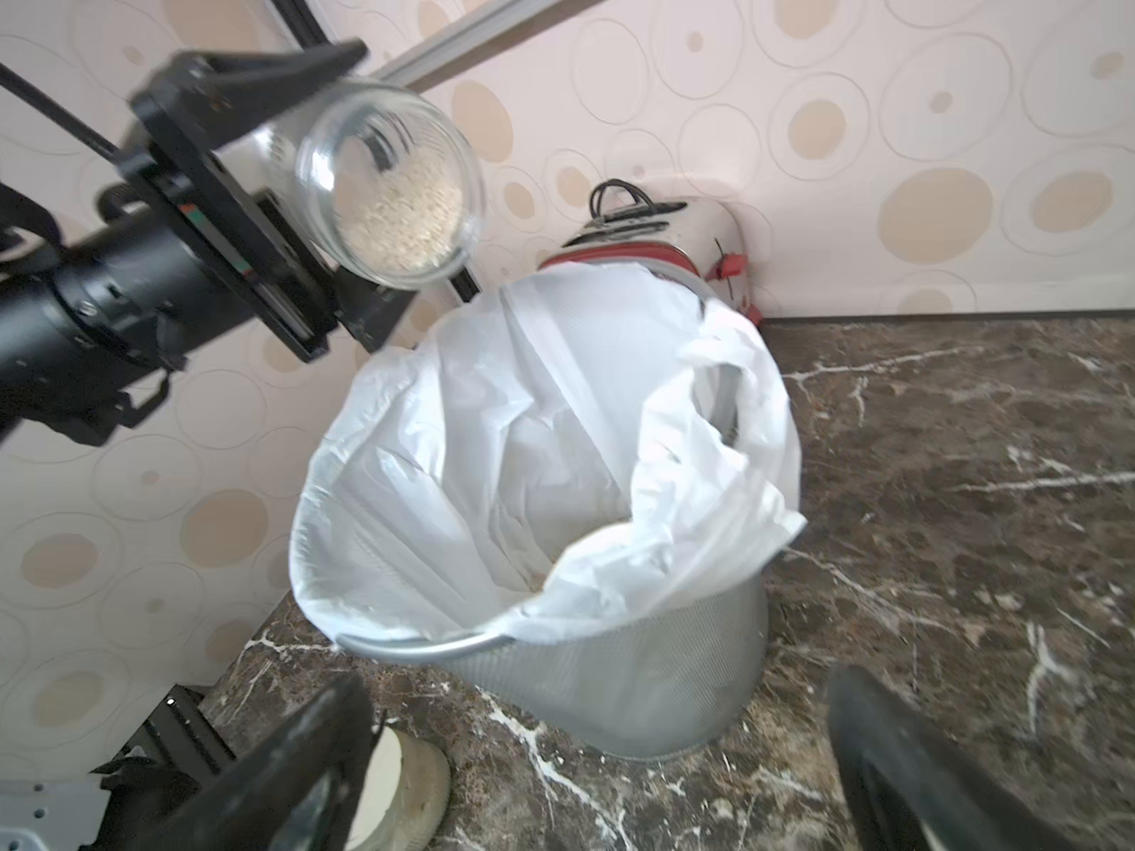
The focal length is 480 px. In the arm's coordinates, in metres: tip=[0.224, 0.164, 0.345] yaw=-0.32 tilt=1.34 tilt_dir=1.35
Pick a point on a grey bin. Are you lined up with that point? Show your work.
Grey bin: at (620, 699)
Spot straight below the gripper: below the picture
Gap right in the picture ≈ -0.069 m
Gap up in the picture ≈ 0.077 m
Picture right, in the arm's axes = (cos(yaw), sin(yaw)) = (cos(-0.32), sin(-0.32)) = (0.949, -0.315)
Picture up, in the arm's axes = (-sin(yaw), cos(yaw)) = (0.315, 0.949)
Move = gap right × picture right + gap up × picture up = -0.069 × (0.949, -0.315) + 0.077 × (0.315, 0.949) = (-0.041, 0.095) m
Goal = tip + move = (0.224, 0.164) + (-0.041, 0.095) = (0.183, 0.259) m
Distance to move = √((-0.041)² + 0.095²) = 0.103 m
Lined up (within 0.02 m)? 0.103 ≥ 0.02, so no
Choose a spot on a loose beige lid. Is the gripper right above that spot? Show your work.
Loose beige lid: at (394, 781)
Spot straight below the gripper: below the picture
Gap right in the picture ≈ -0.276 m
Gap up in the picture ≈ 0.068 m
Picture right, in the arm's axes = (cos(yaw), sin(yaw)) = (cos(-0.32), sin(-0.32)) = (0.949, -0.315)
Picture up, in the arm's axes = (-sin(yaw), cos(yaw)) = (0.315, 0.949)
Move = gap right × picture right + gap up × picture up = -0.276 × (0.949, -0.315) + 0.068 × (0.315, 0.949) = (-0.241, 0.151) m
Goal = tip + move = (0.224, 0.164) + (-0.241, 0.151) = (-0.017, 0.315) m
Distance to move = √((-0.241)² + 0.151²) = 0.284 m
Lined up (within 0.02 m)? 0.284 ≥ 0.02, so no
